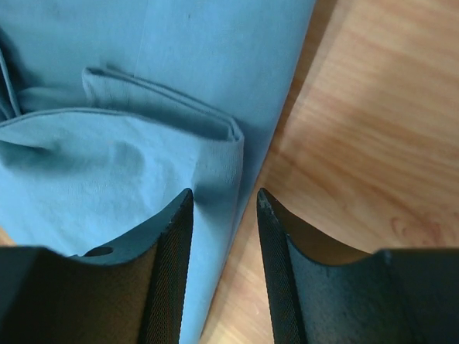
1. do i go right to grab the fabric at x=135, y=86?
nope
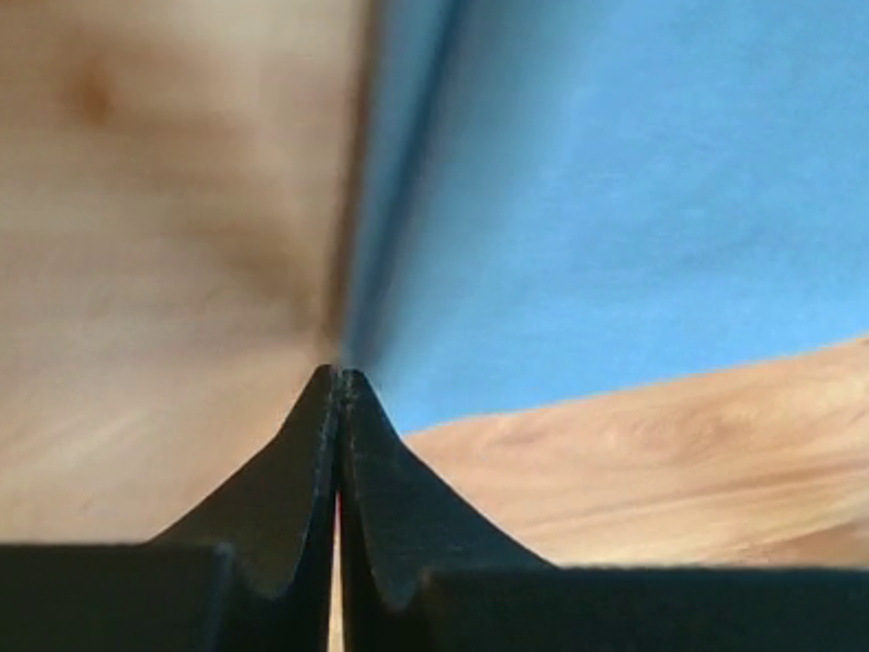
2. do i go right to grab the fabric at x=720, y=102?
yep
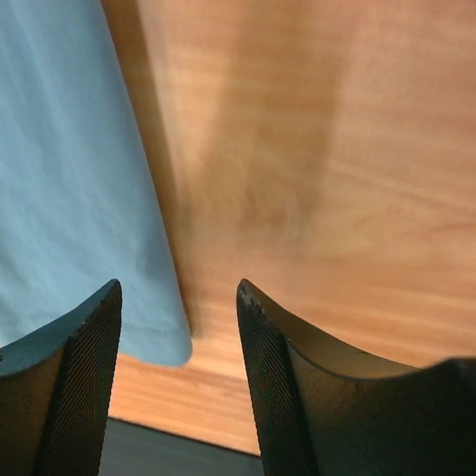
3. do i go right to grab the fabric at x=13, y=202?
nope
